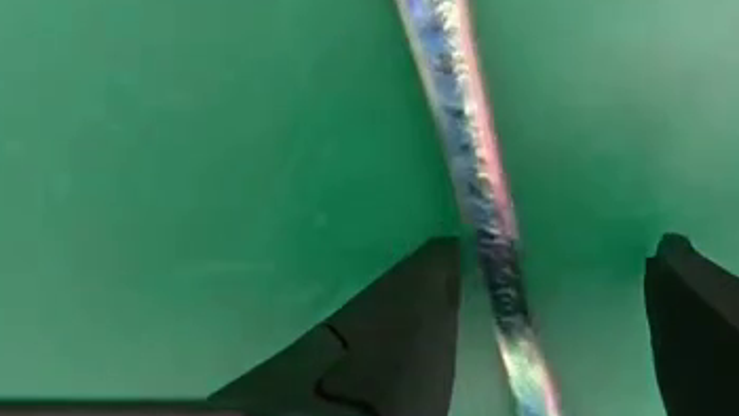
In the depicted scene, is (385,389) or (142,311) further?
(142,311)

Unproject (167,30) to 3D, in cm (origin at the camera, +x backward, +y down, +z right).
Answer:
(-10.4, -2.6, -2.9)

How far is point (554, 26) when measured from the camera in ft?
0.33

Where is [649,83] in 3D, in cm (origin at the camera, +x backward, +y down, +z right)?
(-10.1, -2.0, 4.4)

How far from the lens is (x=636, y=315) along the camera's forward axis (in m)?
0.11

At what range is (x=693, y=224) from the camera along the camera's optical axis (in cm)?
10.6

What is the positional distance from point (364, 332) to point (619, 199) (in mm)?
52

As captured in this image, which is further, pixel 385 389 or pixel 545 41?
pixel 545 41

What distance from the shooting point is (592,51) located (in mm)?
101

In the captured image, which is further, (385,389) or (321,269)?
(321,269)

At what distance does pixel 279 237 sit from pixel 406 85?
31 mm

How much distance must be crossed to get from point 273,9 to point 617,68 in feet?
0.17

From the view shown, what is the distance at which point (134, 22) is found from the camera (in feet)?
0.34

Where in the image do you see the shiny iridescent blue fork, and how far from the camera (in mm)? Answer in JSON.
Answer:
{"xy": [438, 85], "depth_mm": 100}

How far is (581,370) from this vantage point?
11.3 centimetres

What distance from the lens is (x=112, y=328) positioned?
0.12 m

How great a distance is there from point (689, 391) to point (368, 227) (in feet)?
0.17

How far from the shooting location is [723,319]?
0.07m
